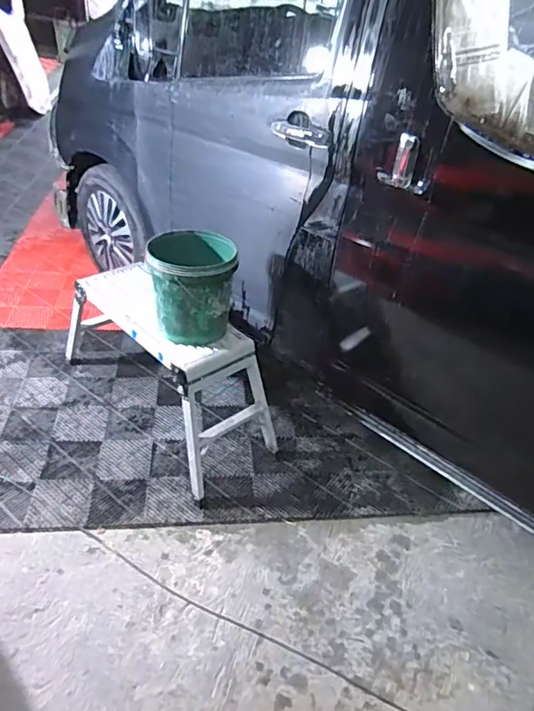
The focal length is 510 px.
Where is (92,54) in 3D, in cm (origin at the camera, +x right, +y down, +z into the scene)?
(-80.9, -139.6, 236.4)

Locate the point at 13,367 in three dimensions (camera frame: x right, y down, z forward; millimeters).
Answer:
(-1175, 56, 2394)

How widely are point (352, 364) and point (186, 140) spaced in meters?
1.189

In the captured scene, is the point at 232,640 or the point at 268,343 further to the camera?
the point at 268,343

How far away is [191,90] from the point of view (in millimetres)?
1985

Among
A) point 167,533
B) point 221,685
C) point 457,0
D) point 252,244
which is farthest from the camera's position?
point 252,244

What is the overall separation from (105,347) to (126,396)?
0.338m

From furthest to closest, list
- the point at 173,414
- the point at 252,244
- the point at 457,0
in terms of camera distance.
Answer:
the point at 173,414
the point at 252,244
the point at 457,0

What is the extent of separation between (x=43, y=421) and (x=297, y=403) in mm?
1087

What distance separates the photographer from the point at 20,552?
5.607 ft

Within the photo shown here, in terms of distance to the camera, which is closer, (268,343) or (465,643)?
(465,643)

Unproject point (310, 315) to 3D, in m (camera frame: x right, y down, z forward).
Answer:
(0.177, -0.164, 2.088)

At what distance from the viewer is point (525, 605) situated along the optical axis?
1.674 metres

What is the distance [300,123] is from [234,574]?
4.840ft

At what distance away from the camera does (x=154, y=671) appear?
1.453 metres

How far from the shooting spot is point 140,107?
2.214 m

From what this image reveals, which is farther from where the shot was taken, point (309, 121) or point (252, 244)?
point (252, 244)

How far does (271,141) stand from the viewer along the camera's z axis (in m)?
1.762

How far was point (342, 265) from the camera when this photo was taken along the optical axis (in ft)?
6.932

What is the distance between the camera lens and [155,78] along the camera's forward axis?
2.114 m

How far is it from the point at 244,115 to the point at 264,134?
10.9 centimetres

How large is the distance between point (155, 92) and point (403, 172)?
4.010 feet

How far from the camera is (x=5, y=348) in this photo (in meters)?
2.487
